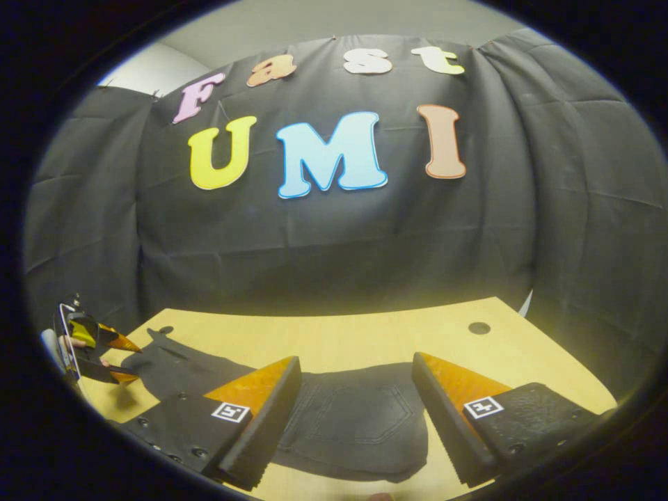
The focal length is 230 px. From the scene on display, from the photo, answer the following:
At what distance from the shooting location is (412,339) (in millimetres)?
430

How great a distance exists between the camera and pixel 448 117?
0.571 metres

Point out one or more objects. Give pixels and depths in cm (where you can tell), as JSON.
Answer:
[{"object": "dark jeans", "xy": [355, 410]}, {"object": "table", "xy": [355, 334], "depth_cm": 49.0}]

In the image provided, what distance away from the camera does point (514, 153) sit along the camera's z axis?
522mm

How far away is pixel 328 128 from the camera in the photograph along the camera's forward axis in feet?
2.092

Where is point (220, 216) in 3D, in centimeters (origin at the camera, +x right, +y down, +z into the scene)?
(-40.6, -13.7, 71.2)

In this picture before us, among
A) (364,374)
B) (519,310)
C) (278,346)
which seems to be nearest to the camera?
(364,374)

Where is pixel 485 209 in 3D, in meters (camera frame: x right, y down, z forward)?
(0.518, -0.168, 0.625)

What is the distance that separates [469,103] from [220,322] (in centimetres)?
123.1

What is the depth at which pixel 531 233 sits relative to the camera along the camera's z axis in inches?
21.67

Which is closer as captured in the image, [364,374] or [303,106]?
[364,374]

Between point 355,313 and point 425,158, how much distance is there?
2.050 ft

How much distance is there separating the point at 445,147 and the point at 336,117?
15.19 inches

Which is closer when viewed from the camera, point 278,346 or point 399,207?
point 278,346

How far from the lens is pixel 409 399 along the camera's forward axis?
0.242m

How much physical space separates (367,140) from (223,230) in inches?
23.43

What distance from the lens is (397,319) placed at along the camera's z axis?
53.9cm

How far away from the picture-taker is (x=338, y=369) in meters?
0.362
